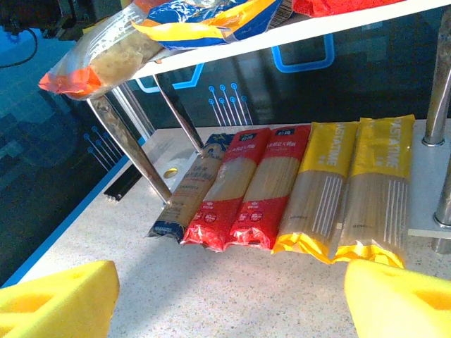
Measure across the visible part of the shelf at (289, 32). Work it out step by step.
Physical size ≈ 1.4 cm
Edge pixels: (288, 25), (292, 42)
Apparent size = sqrt((292 - 288)^2 + (42 - 25)^2) = 17 px
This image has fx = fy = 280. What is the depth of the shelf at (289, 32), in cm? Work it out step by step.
Distance = focal length * physical size / apparent size = 280 * 1.4 / 17 = 23.1 cm
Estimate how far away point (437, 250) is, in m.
0.38
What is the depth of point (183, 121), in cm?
61.2
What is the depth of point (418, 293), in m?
0.07
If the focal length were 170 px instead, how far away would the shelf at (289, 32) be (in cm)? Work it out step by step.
Distance = focal length * physical size / apparent size = 170 * 1.4 / 17 = 14.0 cm
